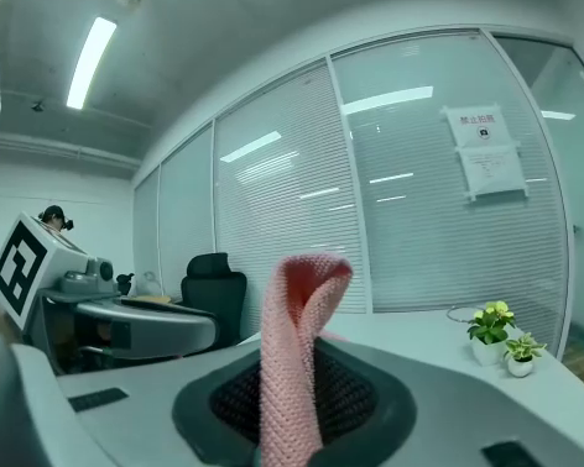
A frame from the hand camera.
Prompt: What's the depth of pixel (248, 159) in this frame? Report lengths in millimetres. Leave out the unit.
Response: 1220

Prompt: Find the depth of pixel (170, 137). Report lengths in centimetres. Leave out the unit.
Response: 181.7

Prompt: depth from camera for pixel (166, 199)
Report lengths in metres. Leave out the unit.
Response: 1.762

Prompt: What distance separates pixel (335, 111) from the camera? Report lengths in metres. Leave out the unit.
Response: 0.934

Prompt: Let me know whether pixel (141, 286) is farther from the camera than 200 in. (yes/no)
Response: no

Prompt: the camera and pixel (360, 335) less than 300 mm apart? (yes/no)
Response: no

